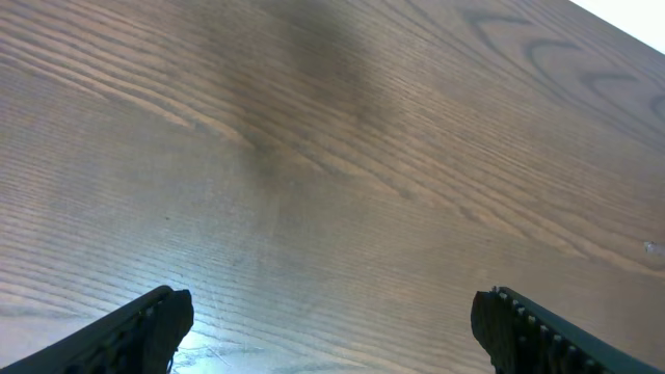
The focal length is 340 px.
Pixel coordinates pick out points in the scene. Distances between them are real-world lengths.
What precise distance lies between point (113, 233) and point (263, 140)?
0.515ft

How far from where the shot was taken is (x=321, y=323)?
0.338 m

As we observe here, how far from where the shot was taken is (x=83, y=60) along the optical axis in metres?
0.300

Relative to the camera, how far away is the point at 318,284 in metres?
0.341

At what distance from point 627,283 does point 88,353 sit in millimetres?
605

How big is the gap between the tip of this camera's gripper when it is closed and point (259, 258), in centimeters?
24.6

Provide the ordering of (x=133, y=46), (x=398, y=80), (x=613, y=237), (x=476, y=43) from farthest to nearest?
(x=613, y=237) → (x=476, y=43) → (x=398, y=80) → (x=133, y=46)

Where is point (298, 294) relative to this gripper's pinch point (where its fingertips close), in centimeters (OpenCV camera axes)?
(-3.5, 7.3, 23.9)

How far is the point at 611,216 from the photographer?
18.19 inches

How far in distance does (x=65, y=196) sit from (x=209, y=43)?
191 mm

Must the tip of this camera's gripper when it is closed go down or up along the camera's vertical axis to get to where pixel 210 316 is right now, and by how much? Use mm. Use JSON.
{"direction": "down", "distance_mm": 86}

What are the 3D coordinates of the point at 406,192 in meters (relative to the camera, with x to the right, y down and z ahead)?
(0.080, 0.006, 0.377)

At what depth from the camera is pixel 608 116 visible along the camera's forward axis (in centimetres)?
47.9

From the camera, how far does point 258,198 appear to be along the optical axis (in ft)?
1.089

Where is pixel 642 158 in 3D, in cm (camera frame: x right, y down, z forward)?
(45.2, -4.2, 49.1)

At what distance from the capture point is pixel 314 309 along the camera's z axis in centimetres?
33.7

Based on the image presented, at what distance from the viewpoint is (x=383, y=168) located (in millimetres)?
372

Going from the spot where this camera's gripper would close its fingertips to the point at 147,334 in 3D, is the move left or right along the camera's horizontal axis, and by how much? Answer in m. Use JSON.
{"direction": "left", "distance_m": 0.044}

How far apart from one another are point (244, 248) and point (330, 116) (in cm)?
16.2

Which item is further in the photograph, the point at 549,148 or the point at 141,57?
the point at 549,148

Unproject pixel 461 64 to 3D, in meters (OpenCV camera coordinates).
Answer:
(0.156, -0.151, 0.415)

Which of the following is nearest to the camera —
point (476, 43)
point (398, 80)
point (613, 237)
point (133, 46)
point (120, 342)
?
point (120, 342)

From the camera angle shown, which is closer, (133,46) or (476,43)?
(133,46)

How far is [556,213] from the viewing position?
0.436m

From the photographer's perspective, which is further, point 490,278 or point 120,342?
point 490,278

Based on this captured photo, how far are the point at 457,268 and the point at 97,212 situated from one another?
0.368 metres

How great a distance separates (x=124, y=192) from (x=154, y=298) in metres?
0.260
